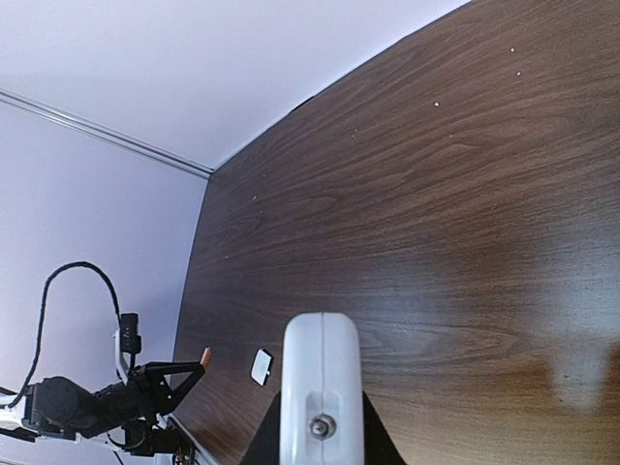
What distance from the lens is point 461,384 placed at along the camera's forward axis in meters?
0.24

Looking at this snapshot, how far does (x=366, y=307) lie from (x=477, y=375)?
0.15m

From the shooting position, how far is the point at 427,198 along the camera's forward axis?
1.079ft

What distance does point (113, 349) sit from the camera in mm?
746

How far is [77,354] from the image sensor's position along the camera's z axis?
68.0cm

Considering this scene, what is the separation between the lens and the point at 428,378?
0.26m

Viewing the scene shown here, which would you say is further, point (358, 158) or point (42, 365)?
point (42, 365)

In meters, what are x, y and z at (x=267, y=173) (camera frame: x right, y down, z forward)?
(-0.093, -0.113, 0.646)

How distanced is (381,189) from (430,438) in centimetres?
27.7

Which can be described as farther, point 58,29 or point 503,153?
point 58,29

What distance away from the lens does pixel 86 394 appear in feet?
0.97

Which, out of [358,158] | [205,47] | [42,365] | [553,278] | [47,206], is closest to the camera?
[553,278]

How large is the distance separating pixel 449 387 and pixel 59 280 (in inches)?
35.99

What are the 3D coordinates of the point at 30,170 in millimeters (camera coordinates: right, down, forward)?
(-796, -167, 671)

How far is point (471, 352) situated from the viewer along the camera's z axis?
0.793ft

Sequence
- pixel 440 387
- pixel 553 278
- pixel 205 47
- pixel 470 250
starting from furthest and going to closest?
pixel 205 47 > pixel 470 250 > pixel 440 387 > pixel 553 278

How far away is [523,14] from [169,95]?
71.9 cm

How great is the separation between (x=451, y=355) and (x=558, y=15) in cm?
37.6

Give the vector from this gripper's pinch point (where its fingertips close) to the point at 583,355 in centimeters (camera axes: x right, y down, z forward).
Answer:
(19.2, 3.5, 7.6)

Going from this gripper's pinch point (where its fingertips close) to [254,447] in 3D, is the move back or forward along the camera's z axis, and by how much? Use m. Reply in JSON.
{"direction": "back", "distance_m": 0.026}

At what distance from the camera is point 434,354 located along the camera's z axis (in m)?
0.27

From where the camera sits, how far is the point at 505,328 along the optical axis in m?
0.23

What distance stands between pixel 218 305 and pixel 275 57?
50.5 cm

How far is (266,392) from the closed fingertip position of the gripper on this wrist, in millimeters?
399

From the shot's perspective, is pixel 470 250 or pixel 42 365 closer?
pixel 470 250

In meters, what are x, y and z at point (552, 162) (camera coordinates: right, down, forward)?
(0.206, -0.059, 0.228)

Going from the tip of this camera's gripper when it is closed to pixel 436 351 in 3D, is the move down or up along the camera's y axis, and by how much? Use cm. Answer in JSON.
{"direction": "down", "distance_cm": 5.4}
